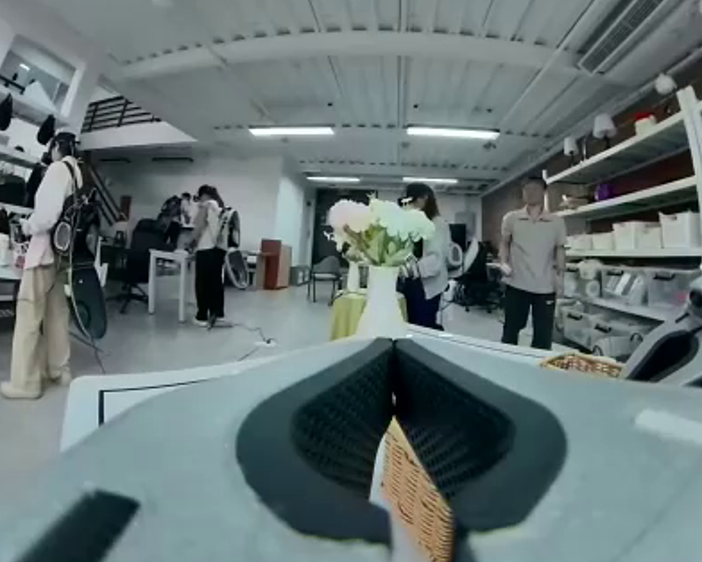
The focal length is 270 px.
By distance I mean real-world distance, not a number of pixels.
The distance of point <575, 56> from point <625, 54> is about 0.55m.
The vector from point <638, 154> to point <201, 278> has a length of 4.60m.
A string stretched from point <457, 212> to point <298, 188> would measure 3.30m.
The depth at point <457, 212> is 4.88m.
